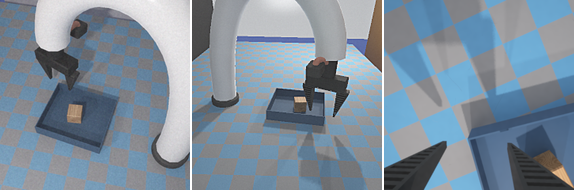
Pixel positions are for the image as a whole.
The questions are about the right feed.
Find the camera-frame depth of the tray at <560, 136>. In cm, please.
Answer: 17.2
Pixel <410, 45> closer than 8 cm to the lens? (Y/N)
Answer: N.
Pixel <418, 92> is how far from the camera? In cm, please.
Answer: 18.5
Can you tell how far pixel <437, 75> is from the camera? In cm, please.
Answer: 18.1
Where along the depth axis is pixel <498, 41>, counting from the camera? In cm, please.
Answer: 17.1
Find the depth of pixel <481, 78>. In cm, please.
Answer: 17.7
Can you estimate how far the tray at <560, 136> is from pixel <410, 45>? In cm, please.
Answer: 22.2
